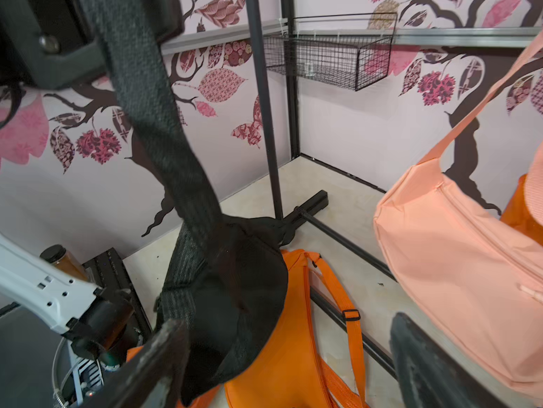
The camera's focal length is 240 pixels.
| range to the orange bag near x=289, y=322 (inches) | 18.2 |
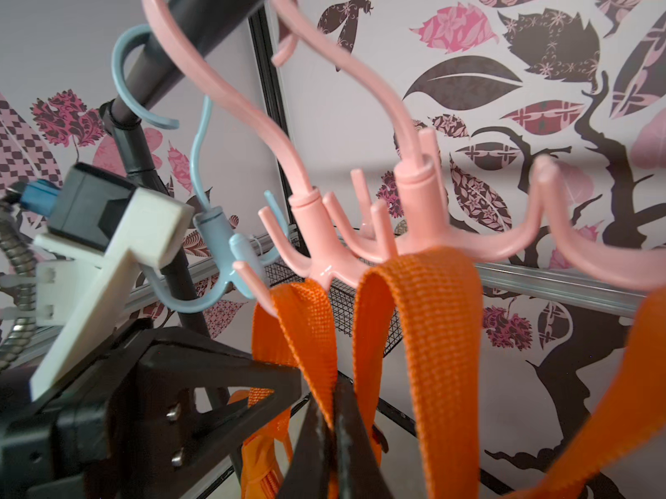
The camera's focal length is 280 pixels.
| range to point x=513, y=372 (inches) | 19.7 |
